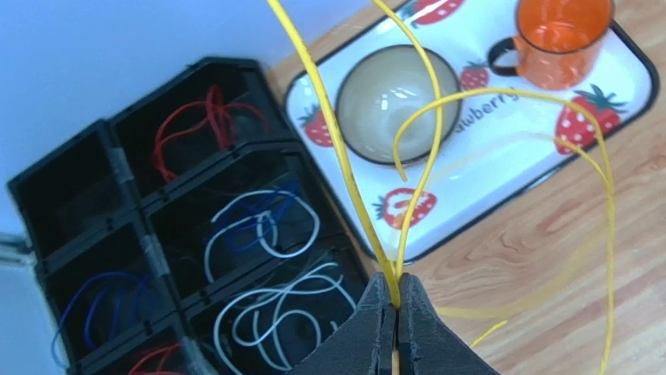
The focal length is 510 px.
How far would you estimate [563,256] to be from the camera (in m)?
0.483

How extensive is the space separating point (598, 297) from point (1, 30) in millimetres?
589

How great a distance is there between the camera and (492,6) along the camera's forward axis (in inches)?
22.70

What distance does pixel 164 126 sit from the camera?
63.6 centimetres

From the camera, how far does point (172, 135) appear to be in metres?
0.651

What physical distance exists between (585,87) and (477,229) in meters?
0.191

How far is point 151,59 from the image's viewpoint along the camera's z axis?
57.2 centimetres

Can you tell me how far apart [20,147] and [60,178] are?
6.3cm

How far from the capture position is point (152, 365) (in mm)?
581

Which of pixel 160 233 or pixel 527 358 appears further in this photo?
pixel 160 233

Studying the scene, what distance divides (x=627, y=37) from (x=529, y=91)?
0.113 m

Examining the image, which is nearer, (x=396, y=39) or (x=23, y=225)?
(x=396, y=39)

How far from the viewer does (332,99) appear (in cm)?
60.8

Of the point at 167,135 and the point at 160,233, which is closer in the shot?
the point at 160,233

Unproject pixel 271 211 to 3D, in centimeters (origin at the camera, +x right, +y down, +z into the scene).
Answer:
(-6.8, 2.9, 60.0)

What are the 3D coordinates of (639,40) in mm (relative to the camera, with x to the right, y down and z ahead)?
(328, -159, 515)

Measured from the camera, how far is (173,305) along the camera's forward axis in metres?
0.515

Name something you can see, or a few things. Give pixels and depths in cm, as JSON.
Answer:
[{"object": "orange mug", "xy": [561, 16], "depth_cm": 49.1}, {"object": "bowl", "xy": [392, 99], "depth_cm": 56.4}, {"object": "black organizer", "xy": [57, 164], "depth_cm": 63.0}, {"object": "strawberry tray", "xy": [609, 81], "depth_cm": 50.9}]
